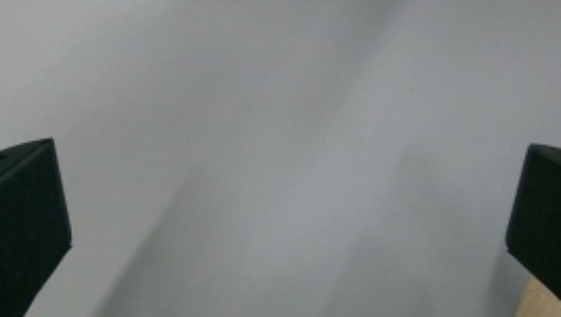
(1) How far into the scene is the spot at x=206, y=238, counting from the camera? Roughly is fine.
Solution: Approximately 12 cm.
(2) Let me know the depth of the spot at x=59, y=288. Roughly is fine.
Solution: Approximately 11 cm.
(3) Is the spot at x=36, y=252 more remote from the camera than the spot at x=309, y=127? Answer yes or no.
Solution: No.
